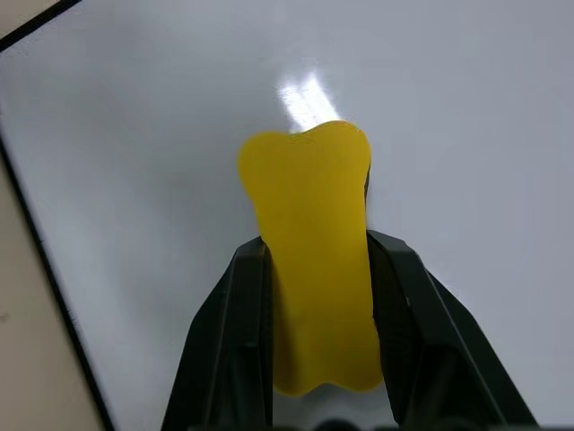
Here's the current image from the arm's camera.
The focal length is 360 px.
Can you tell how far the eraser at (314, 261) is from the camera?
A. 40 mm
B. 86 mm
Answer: B
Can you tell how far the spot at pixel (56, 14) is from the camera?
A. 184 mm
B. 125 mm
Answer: B
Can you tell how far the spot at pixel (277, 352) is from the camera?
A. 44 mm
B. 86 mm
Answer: B
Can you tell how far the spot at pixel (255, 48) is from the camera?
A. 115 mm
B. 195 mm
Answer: A
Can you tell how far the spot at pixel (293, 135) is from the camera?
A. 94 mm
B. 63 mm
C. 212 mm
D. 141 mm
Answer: A
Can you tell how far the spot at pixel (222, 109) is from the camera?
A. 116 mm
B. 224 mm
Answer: A
